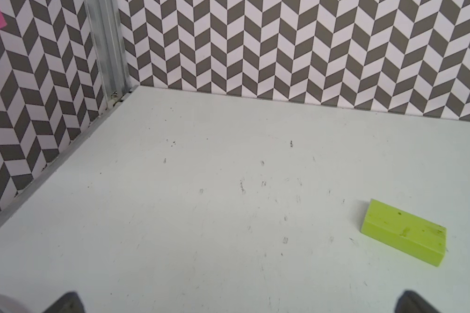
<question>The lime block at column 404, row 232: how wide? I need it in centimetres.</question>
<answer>3 centimetres</answer>
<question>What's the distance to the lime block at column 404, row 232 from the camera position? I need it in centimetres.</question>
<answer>26 centimetres</answer>
